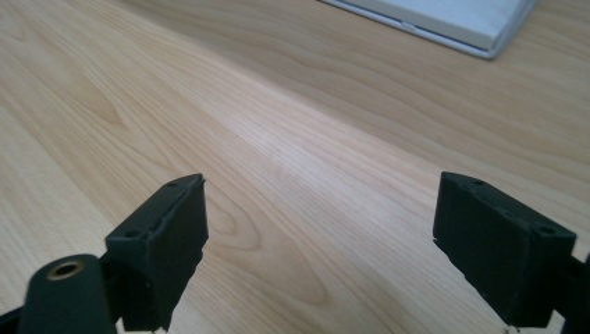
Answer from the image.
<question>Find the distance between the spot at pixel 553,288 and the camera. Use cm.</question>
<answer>6.5 cm.</answer>
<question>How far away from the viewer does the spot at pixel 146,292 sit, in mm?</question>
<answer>64 mm.</answer>
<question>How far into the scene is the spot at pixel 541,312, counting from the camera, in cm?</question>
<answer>6.7 cm.</answer>
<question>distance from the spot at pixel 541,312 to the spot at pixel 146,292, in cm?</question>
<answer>8.7 cm.</answer>
